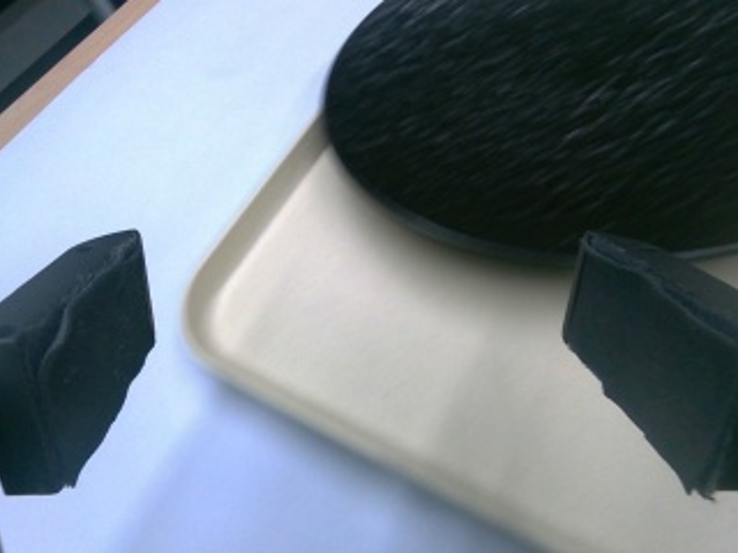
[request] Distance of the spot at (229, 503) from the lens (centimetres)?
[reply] Close to 15.7 centimetres.
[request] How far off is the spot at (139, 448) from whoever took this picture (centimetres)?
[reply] Estimated at 17.5 centimetres.
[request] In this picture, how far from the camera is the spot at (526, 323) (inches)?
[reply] Somewhere near 6.7 inches.
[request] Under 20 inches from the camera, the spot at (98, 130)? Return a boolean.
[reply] true
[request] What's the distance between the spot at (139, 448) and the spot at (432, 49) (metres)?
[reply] Close to 0.216 metres.
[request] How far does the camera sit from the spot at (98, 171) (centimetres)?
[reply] Estimated at 29.0 centimetres.
